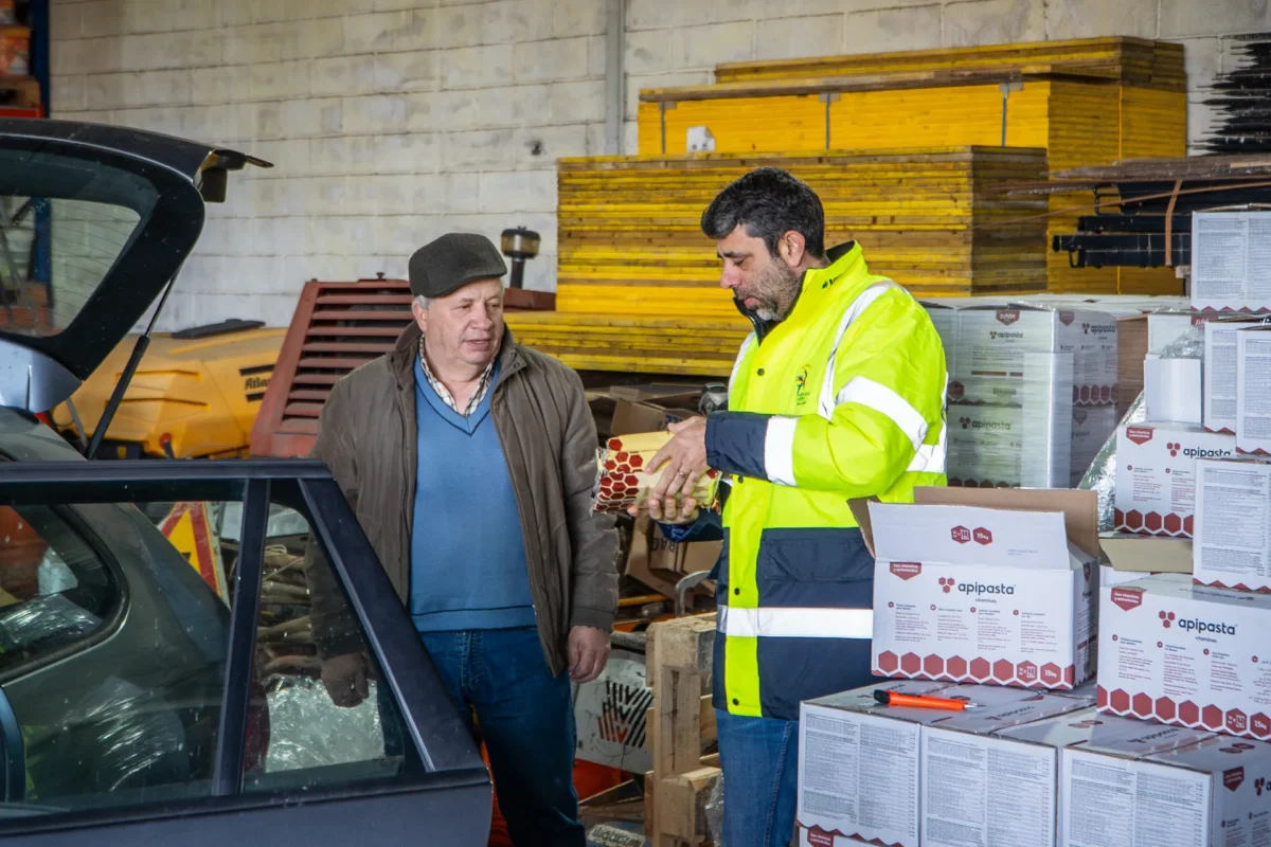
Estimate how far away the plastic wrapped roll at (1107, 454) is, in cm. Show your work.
Opposite edges: (1138, 394), (1100, 532)
Real span ≈ 35.3 cm
Apparent span = √((1138 - 1100)² + (532 - 394)²) = 143 px
Focal length ≈ 1490 px
Depth = focal length · real span / apparent span = 1490 · 35.3 / 143 = 367.8 cm
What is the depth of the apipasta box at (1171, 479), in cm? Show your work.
Opposite edges: (1116, 455), (1235, 455)
Real span ≈ 26.2 cm
Apparent span = 1235 - 1116 = 119 px
Depth = focal length · real span / apparent span = 1490 · 26.2 / 119 = 328.1 cm
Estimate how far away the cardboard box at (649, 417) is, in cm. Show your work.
Opposite edges: (613, 415), (698, 415)
Real span ≈ 35.3 cm
Apparent span = 698 - 613 = 85 px
Depth = focal length · real span / apparent span = 1490 · 35.3 / 85 = 618.8 cm
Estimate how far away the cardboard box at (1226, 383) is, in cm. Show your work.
Opposite edges: (1234, 320), (1206, 429)
Real span ≈ 22.6 cm
Apparent span = √((1234 - 1206)² + (429 - 320)²) = 113 px
Depth = focal length · real span / apparent span = 1490 · 22.6 / 113 = 298.0 cm
